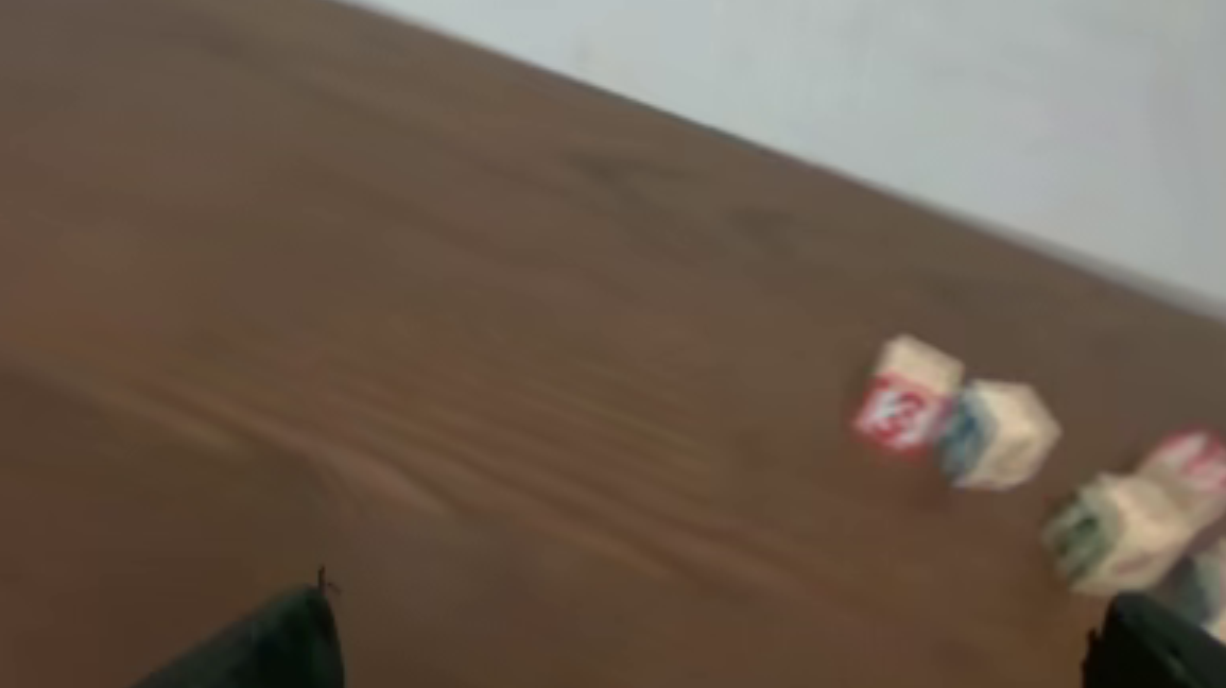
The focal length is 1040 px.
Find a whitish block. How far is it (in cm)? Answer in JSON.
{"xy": [998, 441], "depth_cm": 39.9}
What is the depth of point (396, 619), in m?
0.28
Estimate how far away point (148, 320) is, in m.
0.33
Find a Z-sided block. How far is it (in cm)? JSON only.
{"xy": [918, 374], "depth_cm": 41.0}
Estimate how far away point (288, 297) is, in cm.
36.7
